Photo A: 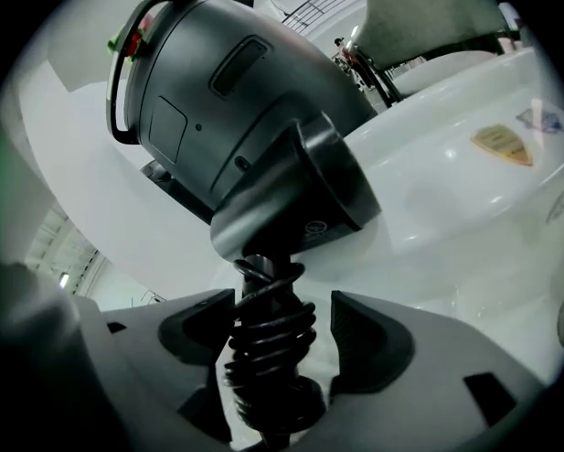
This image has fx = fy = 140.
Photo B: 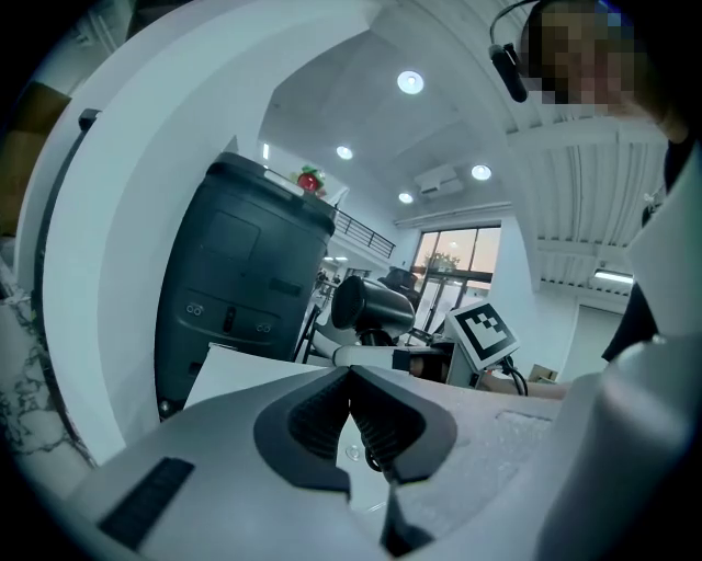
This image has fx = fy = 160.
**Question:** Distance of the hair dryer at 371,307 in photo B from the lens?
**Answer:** 0.186 metres

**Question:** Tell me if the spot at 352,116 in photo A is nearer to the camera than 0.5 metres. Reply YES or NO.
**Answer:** YES

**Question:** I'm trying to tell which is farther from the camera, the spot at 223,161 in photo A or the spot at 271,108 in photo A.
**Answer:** The spot at 223,161 in photo A

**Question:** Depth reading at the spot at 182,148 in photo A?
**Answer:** 0.286 metres

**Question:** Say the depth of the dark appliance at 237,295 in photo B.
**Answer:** 0.468 metres

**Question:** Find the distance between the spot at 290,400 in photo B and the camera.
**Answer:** 0.062 metres

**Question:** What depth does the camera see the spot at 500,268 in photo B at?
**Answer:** 3.552 metres

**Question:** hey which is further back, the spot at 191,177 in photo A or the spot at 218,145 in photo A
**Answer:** The spot at 191,177 in photo A

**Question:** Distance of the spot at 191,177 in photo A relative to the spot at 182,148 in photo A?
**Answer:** 0.089 metres

